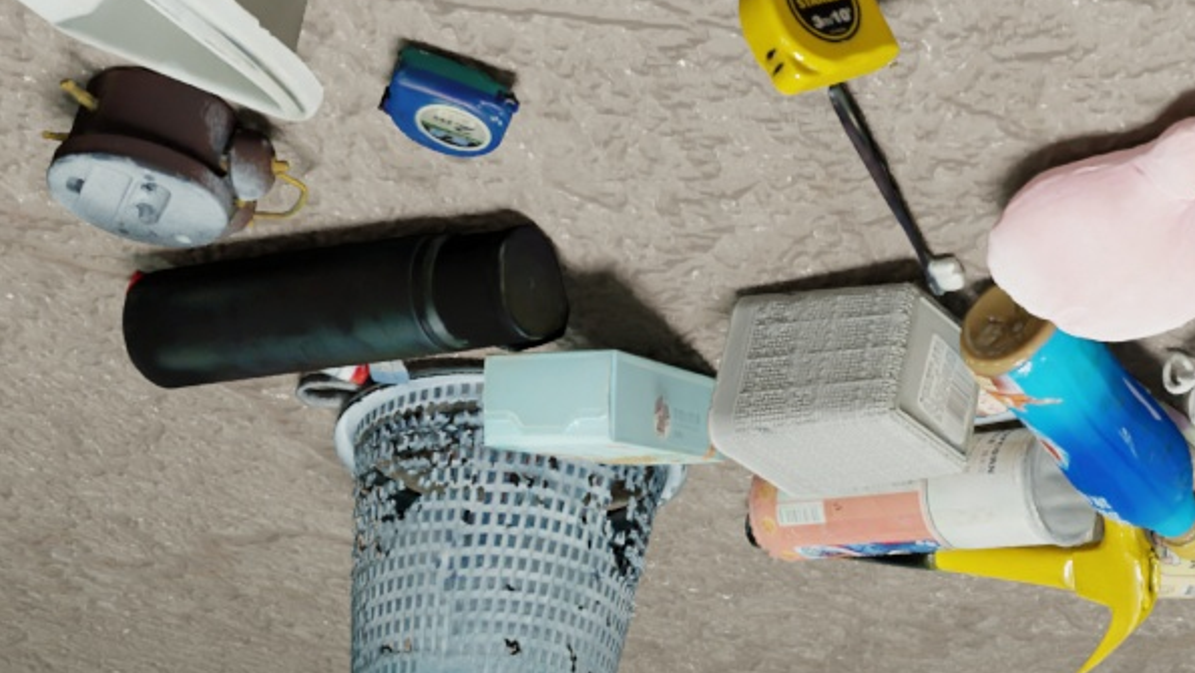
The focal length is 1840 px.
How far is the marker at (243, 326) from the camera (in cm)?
108.3
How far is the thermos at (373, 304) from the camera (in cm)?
99.1
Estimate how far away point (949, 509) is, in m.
1.069
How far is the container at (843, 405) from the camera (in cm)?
96.3
